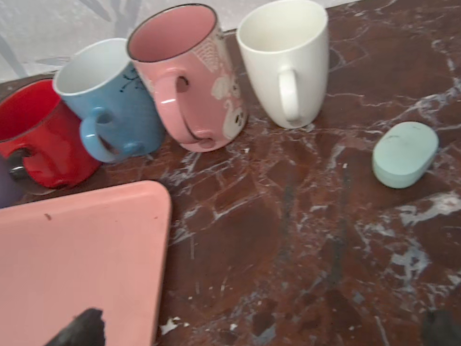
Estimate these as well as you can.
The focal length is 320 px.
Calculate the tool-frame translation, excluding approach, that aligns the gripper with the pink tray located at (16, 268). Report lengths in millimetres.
228mm left; 151mm down
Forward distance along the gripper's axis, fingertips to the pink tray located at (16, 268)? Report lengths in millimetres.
Around 162mm
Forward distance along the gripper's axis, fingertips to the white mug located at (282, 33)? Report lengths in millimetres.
Around 272mm
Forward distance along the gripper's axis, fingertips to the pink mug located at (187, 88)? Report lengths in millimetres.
Around 206mm
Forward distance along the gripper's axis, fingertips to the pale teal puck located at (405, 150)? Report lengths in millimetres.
Around 173mm
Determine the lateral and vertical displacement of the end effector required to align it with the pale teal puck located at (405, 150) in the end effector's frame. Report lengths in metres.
0.125m right; 0.039m down
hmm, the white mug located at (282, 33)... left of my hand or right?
Right
